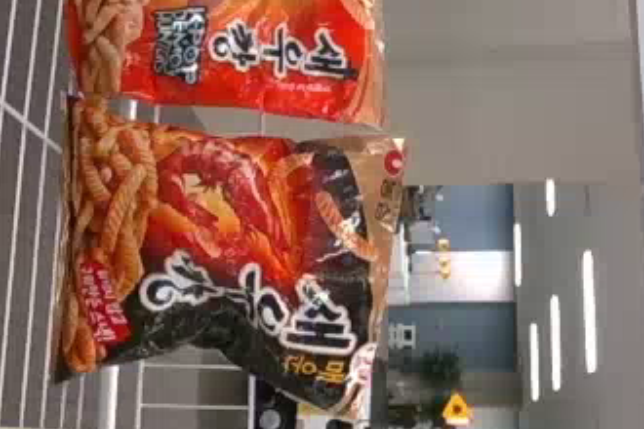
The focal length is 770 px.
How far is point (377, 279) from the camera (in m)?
0.452
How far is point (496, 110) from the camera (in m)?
1.763
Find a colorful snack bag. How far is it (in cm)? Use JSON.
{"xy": [244, 246], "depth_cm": 42.1}
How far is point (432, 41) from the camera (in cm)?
159.2
